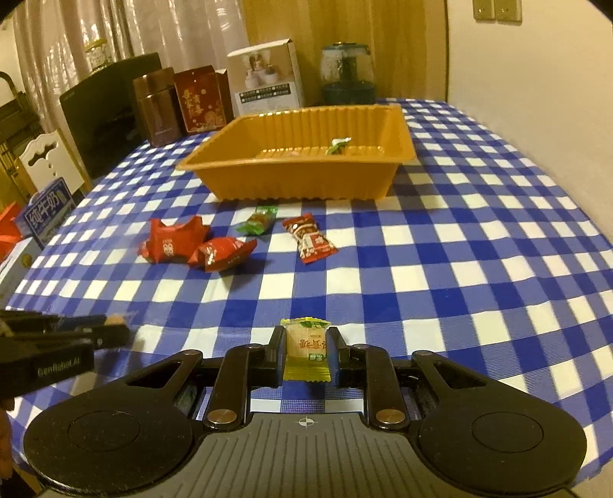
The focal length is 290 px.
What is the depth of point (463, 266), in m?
0.221
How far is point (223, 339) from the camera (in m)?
0.202
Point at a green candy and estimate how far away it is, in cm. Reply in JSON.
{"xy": [258, 222], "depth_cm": 28.1}
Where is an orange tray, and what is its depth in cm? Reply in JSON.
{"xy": [290, 179], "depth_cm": 30.1}
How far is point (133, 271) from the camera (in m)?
0.275
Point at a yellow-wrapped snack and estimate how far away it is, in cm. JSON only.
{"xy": [306, 346], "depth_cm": 12.7}
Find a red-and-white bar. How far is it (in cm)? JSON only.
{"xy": [310, 239], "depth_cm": 25.5}
